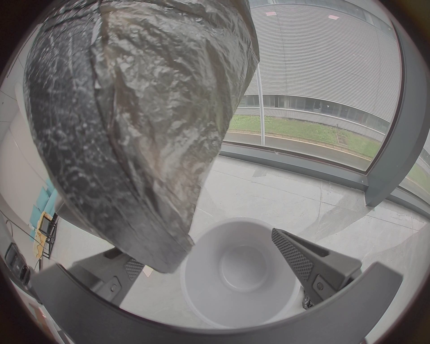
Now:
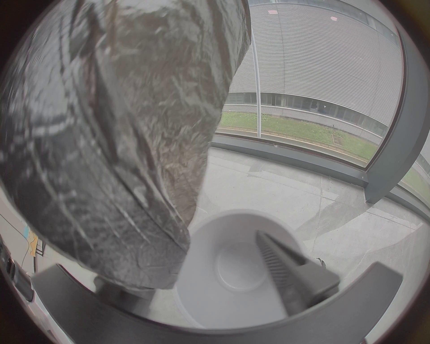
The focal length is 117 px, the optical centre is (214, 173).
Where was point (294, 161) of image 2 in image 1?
[294, 167]
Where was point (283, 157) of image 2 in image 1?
[284, 164]
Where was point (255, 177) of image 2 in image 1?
[257, 183]
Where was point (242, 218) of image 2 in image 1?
[242, 225]
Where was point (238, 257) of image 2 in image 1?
[241, 259]
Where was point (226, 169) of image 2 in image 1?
[229, 176]
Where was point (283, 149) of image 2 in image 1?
[284, 156]
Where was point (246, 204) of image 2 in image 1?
[248, 210]
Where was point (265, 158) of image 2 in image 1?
[267, 165]
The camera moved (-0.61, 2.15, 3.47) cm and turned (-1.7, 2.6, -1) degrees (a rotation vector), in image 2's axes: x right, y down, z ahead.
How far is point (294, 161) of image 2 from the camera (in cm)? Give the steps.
Same point in image 1: (294, 167)
Lens distortion: too large to triangulate
Estimated depth ≈ 48.4 cm
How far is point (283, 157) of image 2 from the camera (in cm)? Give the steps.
Same point in image 1: (284, 164)
Lens distortion: too large to triangulate
Estimated depth ≈ 50.5 cm
